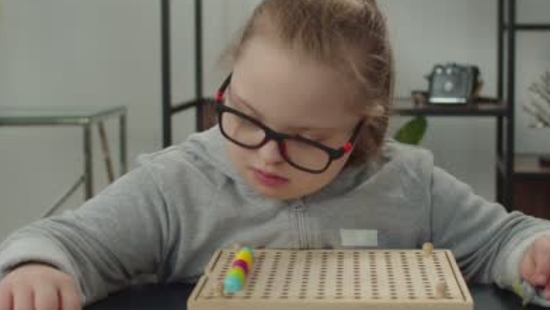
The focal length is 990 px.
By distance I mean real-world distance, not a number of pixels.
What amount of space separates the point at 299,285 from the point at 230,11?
2364 mm

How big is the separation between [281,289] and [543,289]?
0.87ft

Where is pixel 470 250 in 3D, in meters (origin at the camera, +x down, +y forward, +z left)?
(0.11, 1.18, -0.23)

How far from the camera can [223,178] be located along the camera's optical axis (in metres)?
1.20

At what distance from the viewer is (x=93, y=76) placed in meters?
3.13

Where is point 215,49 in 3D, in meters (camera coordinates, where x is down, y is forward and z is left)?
(-0.33, 3.11, 0.19)

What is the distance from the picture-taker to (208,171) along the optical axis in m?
1.21

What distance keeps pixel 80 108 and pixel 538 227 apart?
2.11 meters

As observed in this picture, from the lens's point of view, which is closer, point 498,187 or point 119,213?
point 119,213

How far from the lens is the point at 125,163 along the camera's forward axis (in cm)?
299

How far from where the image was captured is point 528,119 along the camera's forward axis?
9.91 ft

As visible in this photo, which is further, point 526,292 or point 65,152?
point 65,152

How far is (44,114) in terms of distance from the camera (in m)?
2.65

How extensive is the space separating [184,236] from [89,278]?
24 centimetres

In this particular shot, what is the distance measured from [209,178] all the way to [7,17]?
2.11 metres

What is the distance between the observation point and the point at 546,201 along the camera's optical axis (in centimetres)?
299

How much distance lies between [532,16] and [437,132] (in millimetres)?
452

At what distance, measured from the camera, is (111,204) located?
1134 millimetres

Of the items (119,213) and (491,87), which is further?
(491,87)

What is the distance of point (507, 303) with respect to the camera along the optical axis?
88 centimetres

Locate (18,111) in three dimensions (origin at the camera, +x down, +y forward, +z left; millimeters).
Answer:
(-123, 2826, 725)

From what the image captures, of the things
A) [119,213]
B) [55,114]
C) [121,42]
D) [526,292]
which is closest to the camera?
[526,292]

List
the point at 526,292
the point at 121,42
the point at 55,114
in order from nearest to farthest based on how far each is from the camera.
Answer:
the point at 526,292 → the point at 55,114 → the point at 121,42
